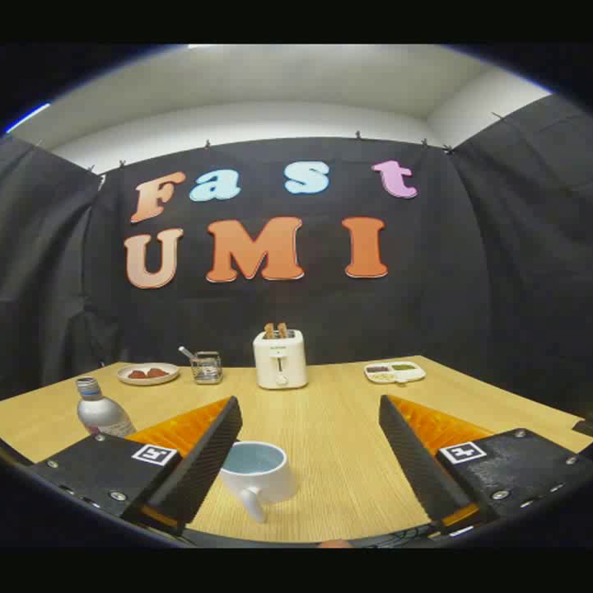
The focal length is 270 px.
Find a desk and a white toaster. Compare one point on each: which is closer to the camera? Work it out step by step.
Desk: at (337, 445), depth ~ 35.4 cm
White toaster: at (280, 359), depth ~ 62.6 cm
Compare the depths: 35.4 < 62.6
Closer: desk
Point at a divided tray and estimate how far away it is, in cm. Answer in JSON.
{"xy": [394, 371], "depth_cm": 66.6}
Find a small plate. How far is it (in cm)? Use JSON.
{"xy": [147, 374], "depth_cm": 73.3}
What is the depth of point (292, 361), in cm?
63.0
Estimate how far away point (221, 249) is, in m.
0.902
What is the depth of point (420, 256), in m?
0.895
